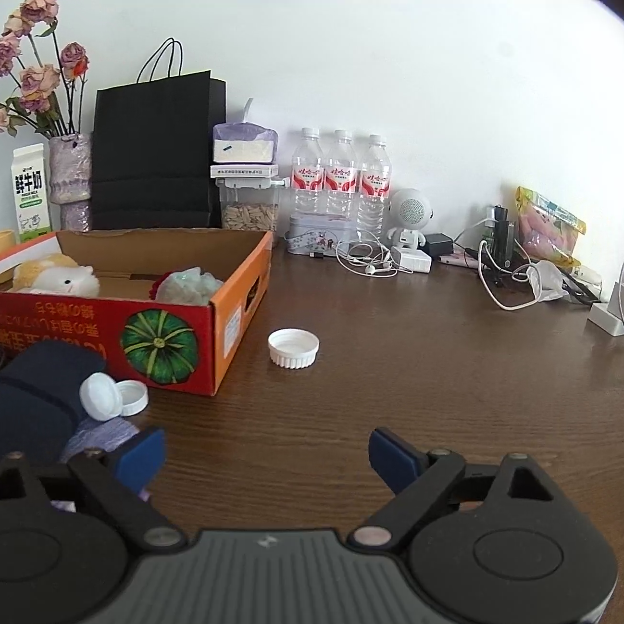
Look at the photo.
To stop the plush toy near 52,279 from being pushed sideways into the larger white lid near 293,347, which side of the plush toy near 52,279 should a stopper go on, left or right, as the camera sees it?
right
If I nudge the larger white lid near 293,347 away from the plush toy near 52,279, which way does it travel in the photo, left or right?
right
